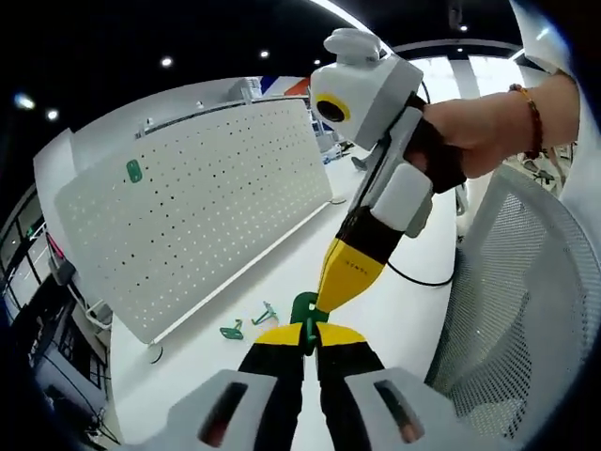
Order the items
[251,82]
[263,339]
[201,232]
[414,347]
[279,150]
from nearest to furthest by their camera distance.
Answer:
[263,339], [414,347], [201,232], [279,150], [251,82]

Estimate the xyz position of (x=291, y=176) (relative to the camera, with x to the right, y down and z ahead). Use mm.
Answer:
(-39, -151, 544)

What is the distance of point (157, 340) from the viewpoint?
0.293 metres

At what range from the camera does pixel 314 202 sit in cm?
62.8

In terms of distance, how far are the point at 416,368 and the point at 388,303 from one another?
113 mm

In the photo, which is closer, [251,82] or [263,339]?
[263,339]

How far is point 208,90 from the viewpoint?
91.52 inches

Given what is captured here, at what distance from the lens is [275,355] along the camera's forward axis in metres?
0.069

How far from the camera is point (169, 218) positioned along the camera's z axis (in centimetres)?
31.8

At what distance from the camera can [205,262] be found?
38.3 centimetres

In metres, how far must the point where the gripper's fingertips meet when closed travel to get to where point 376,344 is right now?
0.154

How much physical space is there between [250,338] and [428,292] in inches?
11.11

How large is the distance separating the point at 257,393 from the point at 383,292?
0.273m

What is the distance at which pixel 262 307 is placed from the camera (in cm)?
33.1

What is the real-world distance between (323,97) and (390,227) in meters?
0.094

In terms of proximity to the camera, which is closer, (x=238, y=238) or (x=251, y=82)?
(x=238, y=238)

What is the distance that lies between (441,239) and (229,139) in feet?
1.639

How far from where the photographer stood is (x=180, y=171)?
324 mm

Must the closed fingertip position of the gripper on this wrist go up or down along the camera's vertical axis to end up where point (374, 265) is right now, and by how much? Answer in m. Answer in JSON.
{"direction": "up", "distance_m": 0.033}

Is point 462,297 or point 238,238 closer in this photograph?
point 462,297

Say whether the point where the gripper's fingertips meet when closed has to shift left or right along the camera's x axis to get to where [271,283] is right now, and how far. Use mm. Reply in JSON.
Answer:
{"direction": "left", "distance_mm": 65}

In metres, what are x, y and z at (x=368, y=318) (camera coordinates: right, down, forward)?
(0.087, 0.123, 0.246)

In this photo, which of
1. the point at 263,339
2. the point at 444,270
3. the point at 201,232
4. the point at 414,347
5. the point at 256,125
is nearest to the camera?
the point at 263,339

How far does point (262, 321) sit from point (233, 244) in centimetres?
20.1

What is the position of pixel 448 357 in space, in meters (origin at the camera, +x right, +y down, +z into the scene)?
(0.163, 0.146, 0.146)

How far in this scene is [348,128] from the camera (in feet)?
0.430

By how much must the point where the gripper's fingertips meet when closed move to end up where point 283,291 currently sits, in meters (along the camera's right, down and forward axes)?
(-0.039, 0.064, 0.231)
